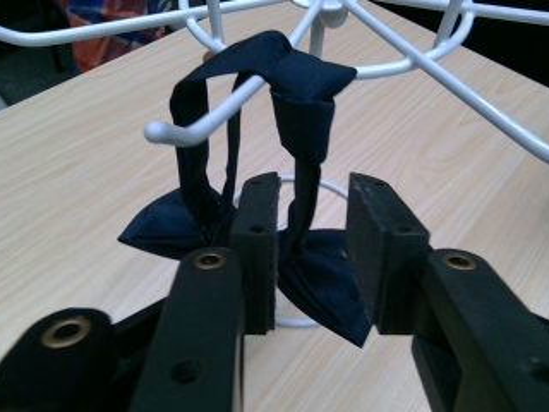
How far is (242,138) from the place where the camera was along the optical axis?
0.37m

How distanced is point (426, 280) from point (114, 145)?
1.147 ft

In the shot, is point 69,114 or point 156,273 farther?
point 69,114

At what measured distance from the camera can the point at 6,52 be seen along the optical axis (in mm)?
1494

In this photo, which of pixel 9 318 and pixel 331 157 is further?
pixel 331 157

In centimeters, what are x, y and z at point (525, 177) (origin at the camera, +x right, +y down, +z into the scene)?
(24.6, -2.8, 35.3)

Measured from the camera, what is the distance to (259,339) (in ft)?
0.85

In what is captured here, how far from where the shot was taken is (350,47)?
0.47m

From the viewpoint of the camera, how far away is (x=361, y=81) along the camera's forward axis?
428 mm

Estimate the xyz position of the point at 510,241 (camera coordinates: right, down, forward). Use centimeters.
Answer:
(20.3, 3.0, 31.1)

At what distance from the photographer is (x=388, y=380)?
0.808ft

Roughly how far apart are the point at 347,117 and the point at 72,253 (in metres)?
0.28

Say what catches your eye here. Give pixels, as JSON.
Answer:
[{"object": "looped strap", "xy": [302, 84]}]

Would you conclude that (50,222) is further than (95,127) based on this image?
No

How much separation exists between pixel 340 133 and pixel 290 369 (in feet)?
0.76

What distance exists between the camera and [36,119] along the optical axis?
381 mm

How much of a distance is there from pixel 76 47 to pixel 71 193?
715 millimetres

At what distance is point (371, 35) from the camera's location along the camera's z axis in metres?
0.48
